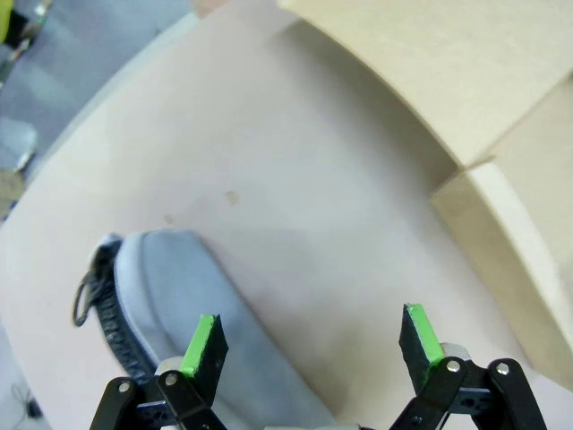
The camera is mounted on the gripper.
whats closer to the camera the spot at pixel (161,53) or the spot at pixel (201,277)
The spot at pixel (201,277)
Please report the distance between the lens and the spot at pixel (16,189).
Approximately 131.7 cm
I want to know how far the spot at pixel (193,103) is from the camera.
Approximately 28.4 cm
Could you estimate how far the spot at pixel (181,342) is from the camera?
Approximately 17.6 cm
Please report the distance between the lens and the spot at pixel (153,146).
Approximately 28.5 cm
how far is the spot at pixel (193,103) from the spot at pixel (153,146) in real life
Approximately 5.6 cm
